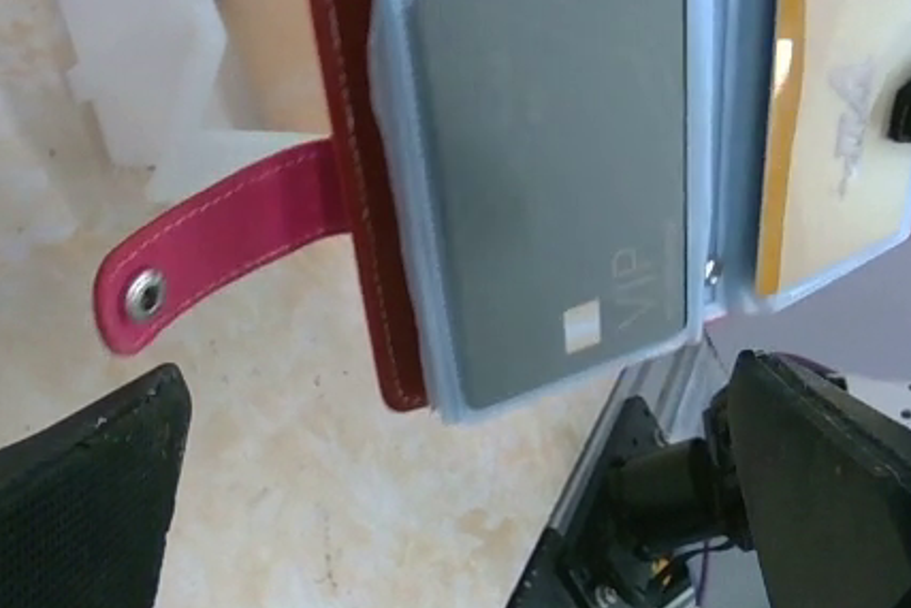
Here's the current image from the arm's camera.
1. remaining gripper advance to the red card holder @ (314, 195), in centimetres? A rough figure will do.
4 centimetres
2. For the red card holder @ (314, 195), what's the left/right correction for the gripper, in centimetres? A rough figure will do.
left 3 centimetres
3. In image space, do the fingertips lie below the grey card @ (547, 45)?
yes
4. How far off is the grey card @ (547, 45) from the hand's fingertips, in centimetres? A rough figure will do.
6 centimetres
